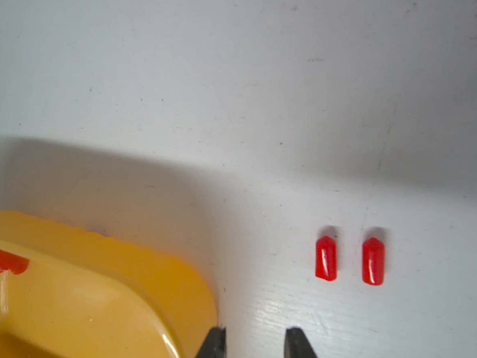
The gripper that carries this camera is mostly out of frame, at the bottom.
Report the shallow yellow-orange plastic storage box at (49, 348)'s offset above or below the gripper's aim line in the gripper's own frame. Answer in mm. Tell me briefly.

Go 136 mm down.

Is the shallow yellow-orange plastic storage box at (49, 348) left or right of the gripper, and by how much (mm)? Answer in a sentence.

Centering the tool tip on the shallow yellow-orange plastic storage box at (49, 348) calls for a sideways translation of 176 mm to the left.

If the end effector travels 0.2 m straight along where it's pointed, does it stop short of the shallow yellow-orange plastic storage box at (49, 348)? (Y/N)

N

